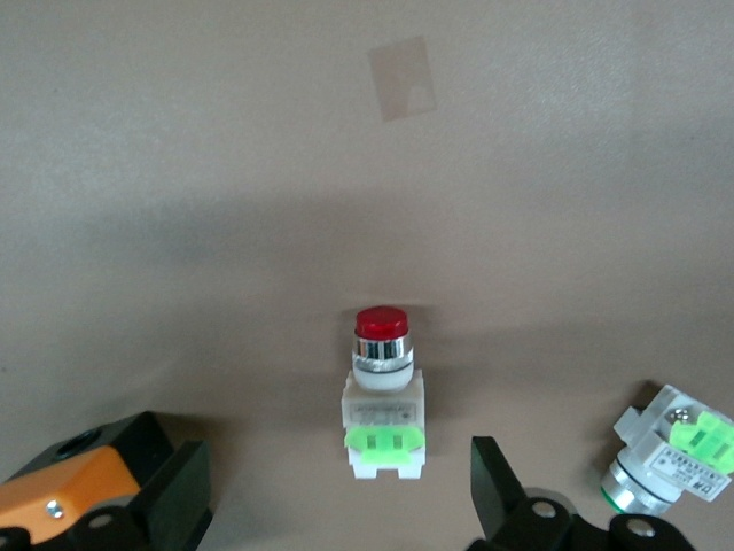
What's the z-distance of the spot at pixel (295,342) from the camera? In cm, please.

The camera is 22.0 centimetres from the spot at pixel (295,342).

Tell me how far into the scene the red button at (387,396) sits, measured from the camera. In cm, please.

Looks like 19.7 centimetres.

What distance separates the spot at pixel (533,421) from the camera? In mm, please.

The camera is 223 millimetres from the spot at pixel (533,421).

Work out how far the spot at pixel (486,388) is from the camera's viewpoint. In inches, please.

Estimated at 8.7 inches.

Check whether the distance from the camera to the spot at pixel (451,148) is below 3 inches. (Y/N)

N

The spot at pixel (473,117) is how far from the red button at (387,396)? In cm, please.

It comes to 12.6 centimetres.

